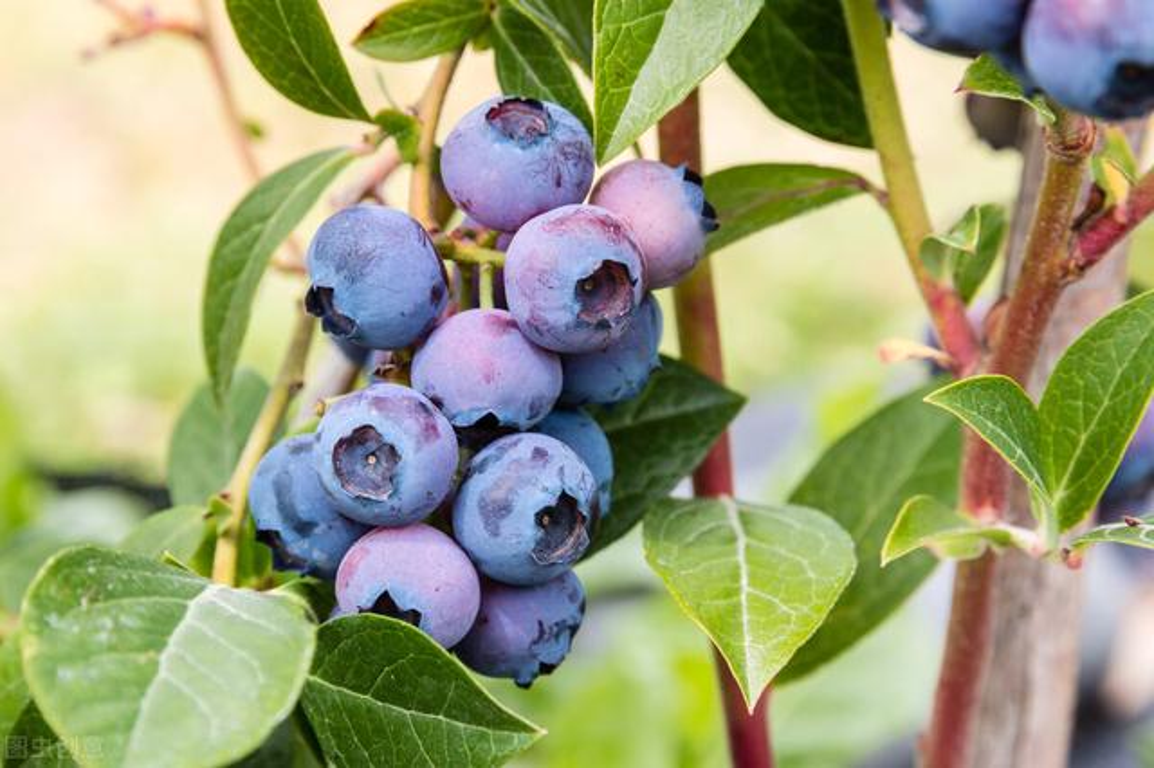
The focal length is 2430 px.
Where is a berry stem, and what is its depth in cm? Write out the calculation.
Position in the image: (260, 446)
Endpoints: (213, 579), (307, 316)
Apparent size = √((307 - 213)² + (579 - 316)²) = 279 px
Actual size ≈ 3.1 cm
Depth = focal length × actual size / apparent size = 2430 × 3.1 / 279 = 27.0 cm
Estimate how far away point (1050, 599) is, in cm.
32.0
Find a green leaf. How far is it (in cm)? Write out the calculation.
Position in the image: (873, 509)
Endpoints: (794, 678), (920, 390)
Apparent size = √((920 - 794)² + (678 - 390)²) = 314 px
Actual size ≈ 4.2 cm
Depth = focal length × actual size / apparent size = 2430 × 4.2 / 314 = 32.5 cm
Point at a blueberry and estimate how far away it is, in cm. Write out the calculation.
Position in the image: (516, 161)
Endpoints: (442, 175), (592, 146)
Apparent size = √((592 - 442)² + (175 - 146)²) = 153 px
Actual size ≈ 1.5 cm
Depth = focal length × actual size / apparent size = 2430 × 1.5 / 153 = 23.8 cm
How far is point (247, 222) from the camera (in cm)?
28.0
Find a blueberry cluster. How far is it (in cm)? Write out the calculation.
Position in the image: (482, 390)
Endpoints: (401, 617), (579, 125)
Apparent size = √((579 - 401)² + (617 - 125)²) = 523 px
Actual size ≈ 5.2 cm
Depth = focal length × actual size / apparent size = 2430 × 5.2 / 523 = 24.2 cm
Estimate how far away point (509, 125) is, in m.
0.244
